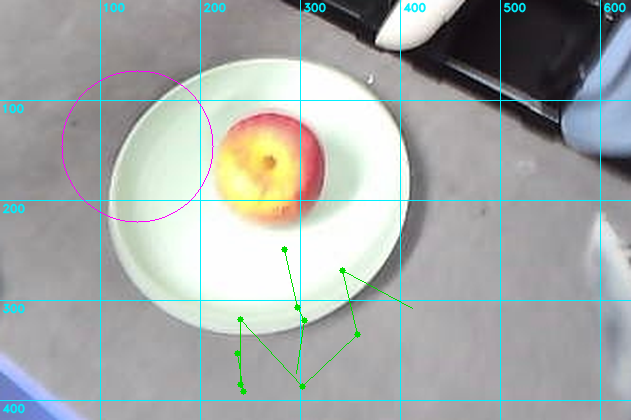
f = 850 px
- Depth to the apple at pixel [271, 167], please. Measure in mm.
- 528 mm
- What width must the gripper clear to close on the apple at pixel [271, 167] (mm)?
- 67 mm
